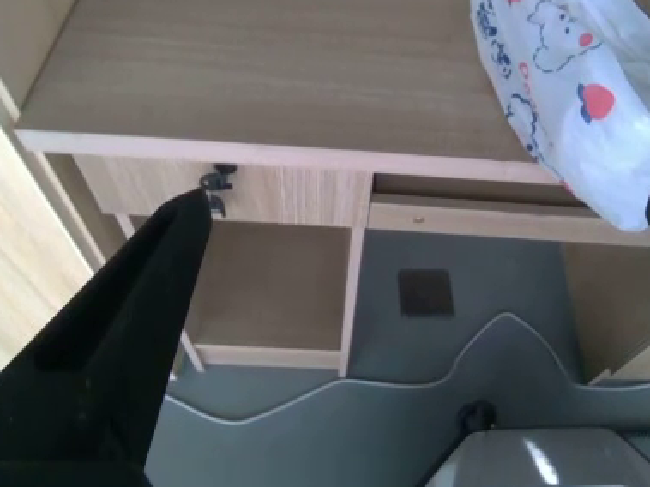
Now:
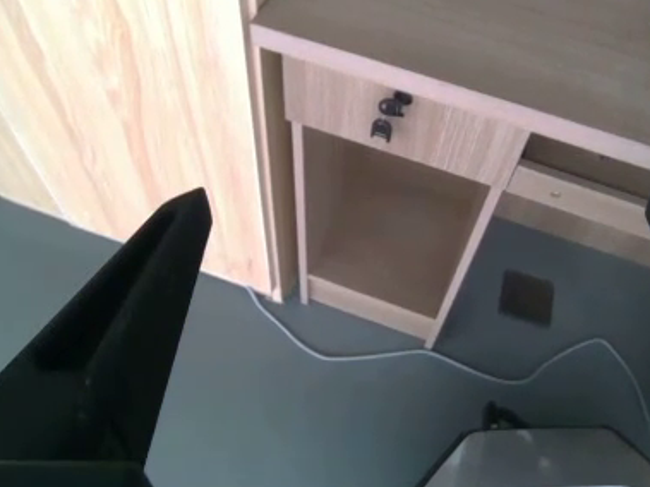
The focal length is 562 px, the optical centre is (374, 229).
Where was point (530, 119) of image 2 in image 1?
[368, 161]
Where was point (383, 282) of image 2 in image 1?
[276, 327]
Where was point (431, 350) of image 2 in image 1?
[346, 378]
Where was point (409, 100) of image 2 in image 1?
[232, 168]
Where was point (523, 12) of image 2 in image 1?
[334, 37]
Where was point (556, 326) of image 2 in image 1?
[460, 312]
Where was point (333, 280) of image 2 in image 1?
[223, 343]
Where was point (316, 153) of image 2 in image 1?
hidden
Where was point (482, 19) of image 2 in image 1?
[291, 56]
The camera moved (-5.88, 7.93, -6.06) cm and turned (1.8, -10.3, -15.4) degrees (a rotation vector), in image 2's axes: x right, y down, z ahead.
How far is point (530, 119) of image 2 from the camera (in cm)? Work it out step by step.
Same point in image 1: (368, 161)
Lens distortion: small
Without the rotation = (368, 161) rotated by (-1.8, 10.3, 15.4) degrees = (485, 192)
Parallax in y = 192 - 119 = 73 px
Pixels from centre = 192 - 229 = -37 px
Depth = (focal length * move down - pixels from centre * move ahead) / parallax = (562 * 7.93 - (-37) * (-6.06)) / 73 = (4456.66 - 224.22) / 73 = 4232.44 / 73 = 58.0 cm
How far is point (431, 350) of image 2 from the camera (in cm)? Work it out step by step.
Same point in image 1: (346, 378)
Lens distortion: small
Without the rotation = (346, 378) rotated by (-1.8, 10.3, 15.4) degrees = (405, 398)
Parallax in y = 398 - 350 = 48 px
Pixels from centre = 398 - 229 = 169 px
Depth = (focal length * move down - pixels from centre * move ahead) / parallax = (562 * 7.93 - 169 * (-6.06)) / 48 = (4456.66 - (-1024.14)) / 48 = 5480.8 / 48 = 114.2 cm
